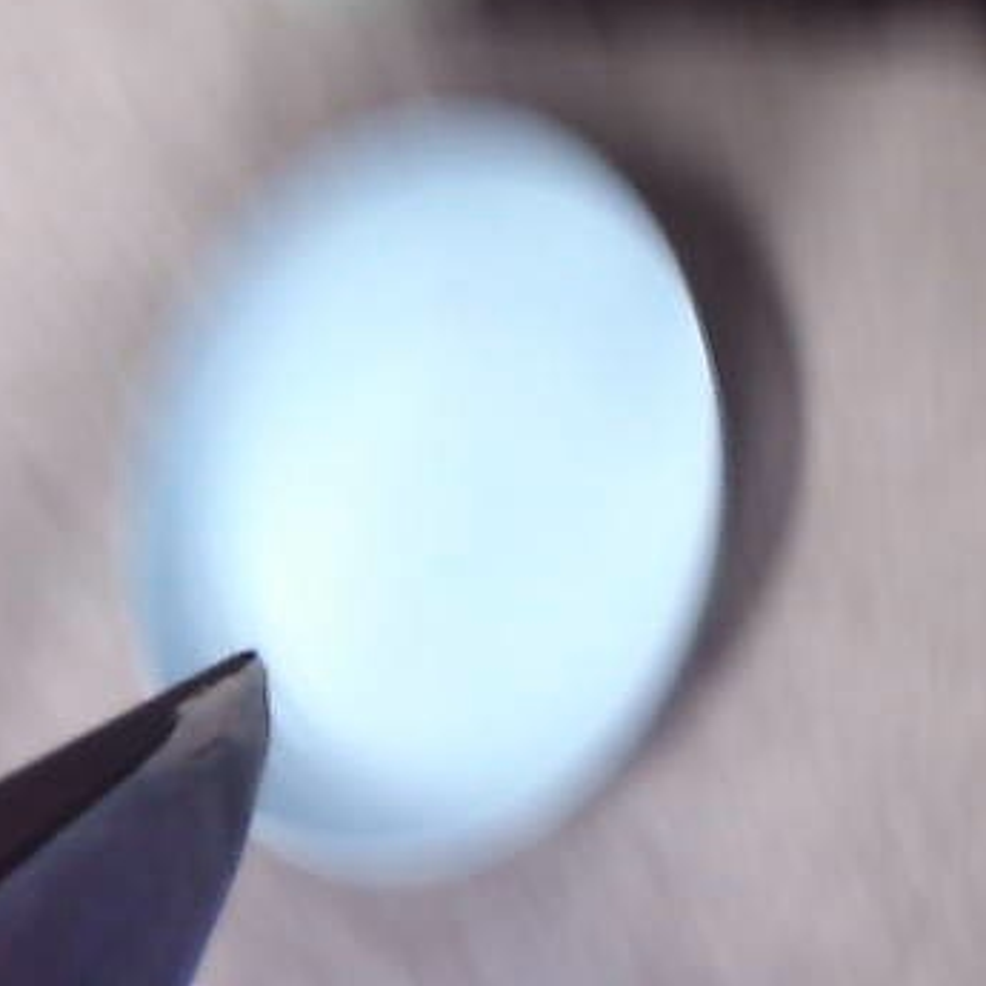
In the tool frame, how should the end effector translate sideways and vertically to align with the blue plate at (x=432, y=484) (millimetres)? 70 mm left, 77 mm down
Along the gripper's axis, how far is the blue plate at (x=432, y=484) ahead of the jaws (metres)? 0.230 m
